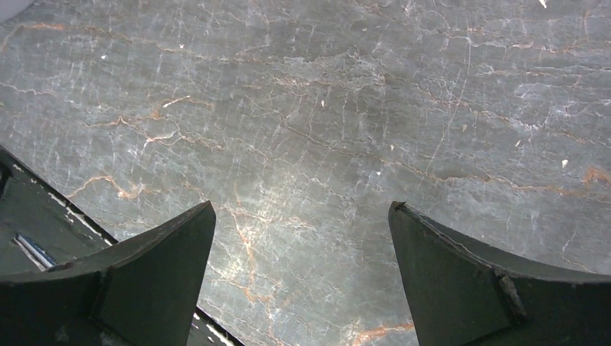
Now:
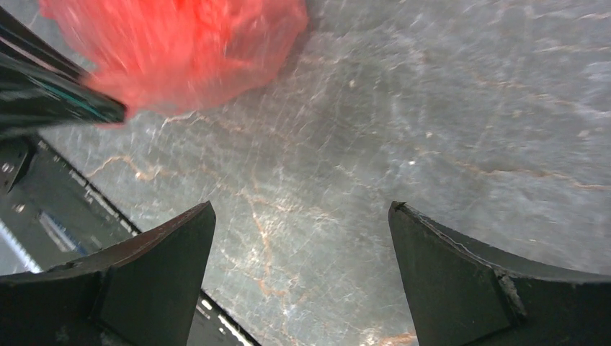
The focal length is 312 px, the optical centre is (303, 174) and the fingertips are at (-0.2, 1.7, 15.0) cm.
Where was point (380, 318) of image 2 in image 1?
[357, 315]
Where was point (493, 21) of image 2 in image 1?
[441, 49]
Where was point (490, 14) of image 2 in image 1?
[438, 42]
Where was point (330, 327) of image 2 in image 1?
[313, 327]
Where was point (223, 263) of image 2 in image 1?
[209, 274]
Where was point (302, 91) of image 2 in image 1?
[278, 111]
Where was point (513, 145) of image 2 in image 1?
[463, 155]
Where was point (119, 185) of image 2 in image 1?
[102, 204]
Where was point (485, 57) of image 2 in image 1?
[436, 79]
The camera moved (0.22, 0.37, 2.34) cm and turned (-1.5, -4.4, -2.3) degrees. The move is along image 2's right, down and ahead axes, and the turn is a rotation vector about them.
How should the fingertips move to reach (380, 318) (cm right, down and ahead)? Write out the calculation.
Match in image 1: (357, 315)
Lens distortion: small
Corrected for the turn = (357, 315) rotated by (1.5, 4.4, 2.3) degrees = (376, 310)
Disparity in y = 310 - 318 = -8 px, too small to triangulate
Estimated depth ≈ 23.0 cm
Right of the camera = (x - centre x) × depth / focal length = (380 - 303) × 23.0 / 312 = 5.7 cm
Down from the camera = (y - centre y) × depth / focal length = (318 - 174) × 23.0 / 312 = 10.6 cm
From the fingertips = (right, down, depth) - fingertips = (5.7, 10.6, 23.0) - (-0.2, 1.7, 15.0) = (5.9, 8.9, 8.0) cm
Is that point where the fingertips would close? no
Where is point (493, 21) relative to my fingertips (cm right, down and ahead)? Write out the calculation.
Match in image 1: (441, 49)
Lens distortion: small
Corrected for the turn = (441, 49) rotated by (1.5, 4.4, 2.3) degrees = (478, 41)
Disparity in y = 41 - 21 = 20 px
Pixels from centre = 41 - 174 = -133 px
Depth = (focal length × move down - pixels from centre × move ahead) / disparity = (312 × 0.37 - (-133) × 2.34) / 20 = (115.44 - (-311.22)) / 20 = 426.66 / 20 = 21.3 cm
Right of the camera = (x - centre x) × depth / focal length = (493 - 303) × 21.3 / 312 = 13.0 cm
Down from the camera = (y - centre y) × depth / focal length = (21 - 174) × 21.3 / 312 = -10.4 cm
From the fingertips = (right, down, depth) - fingertips = (13.0, -10.4, 21.3) - (-0.2, 1.7, 15.0) = (13.2, -12.1, 6.3) cm
Is that point where the fingertips would close? no
